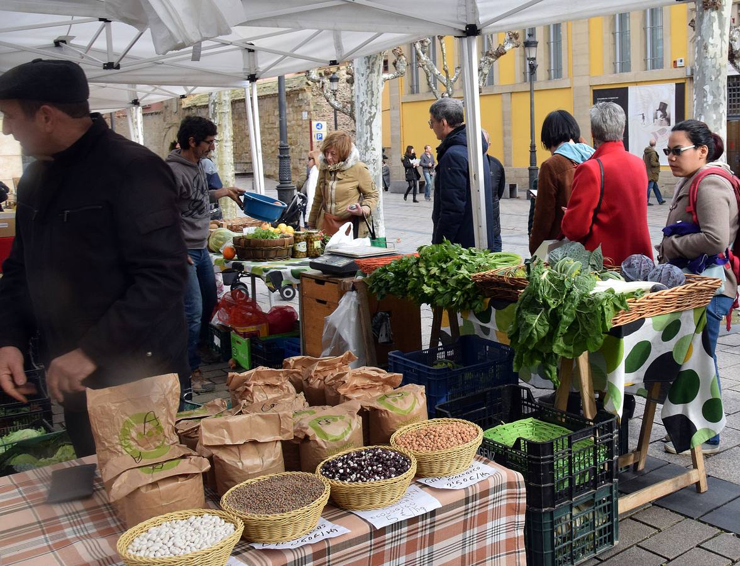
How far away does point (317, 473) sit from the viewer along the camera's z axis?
2168mm

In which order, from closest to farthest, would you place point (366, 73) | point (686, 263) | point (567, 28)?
1. point (686, 263)
2. point (366, 73)
3. point (567, 28)

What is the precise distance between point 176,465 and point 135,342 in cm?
40

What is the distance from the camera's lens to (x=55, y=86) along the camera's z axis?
2139 millimetres

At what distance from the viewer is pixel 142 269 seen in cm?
217

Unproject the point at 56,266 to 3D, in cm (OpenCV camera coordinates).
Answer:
(-97, -5, 225)

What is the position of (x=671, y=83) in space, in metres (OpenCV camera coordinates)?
(9.52, -6.29, 23.06)

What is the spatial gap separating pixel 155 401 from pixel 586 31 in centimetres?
2598

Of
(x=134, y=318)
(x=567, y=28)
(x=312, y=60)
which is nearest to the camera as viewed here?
(x=134, y=318)

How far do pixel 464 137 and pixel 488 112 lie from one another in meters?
24.4

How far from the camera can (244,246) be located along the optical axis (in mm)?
6023

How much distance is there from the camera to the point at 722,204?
151 inches

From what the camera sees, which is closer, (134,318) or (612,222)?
(134,318)

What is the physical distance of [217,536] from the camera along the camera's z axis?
70.9 inches

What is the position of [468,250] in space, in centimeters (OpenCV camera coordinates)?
(57, -19, 421)

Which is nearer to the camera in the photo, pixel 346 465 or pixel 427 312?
pixel 346 465

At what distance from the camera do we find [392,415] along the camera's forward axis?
8.43ft

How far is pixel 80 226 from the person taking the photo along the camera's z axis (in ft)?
7.24

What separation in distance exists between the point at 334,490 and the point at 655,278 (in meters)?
2.07

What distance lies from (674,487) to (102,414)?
2.74m

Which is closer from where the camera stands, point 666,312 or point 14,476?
point 14,476

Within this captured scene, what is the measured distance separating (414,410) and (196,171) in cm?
328

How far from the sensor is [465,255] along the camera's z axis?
13.4 ft
